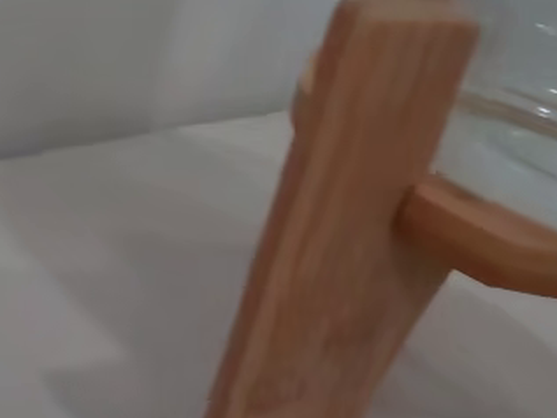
The camera is separated from the point at (334,381) by 26.3 cm.
Seen from the camera, the point at (218,169) lies further off than the point at (355,72) by about 24.3 cm.
The nearer to the camera, of the point at (441,143) and the point at (266,165), is the point at (441,143).
The point at (195,216) lies at roughly 41.3 cm from the camera.
From the viewpoint of this photo, the point at (167,43) is 44.5 cm away.
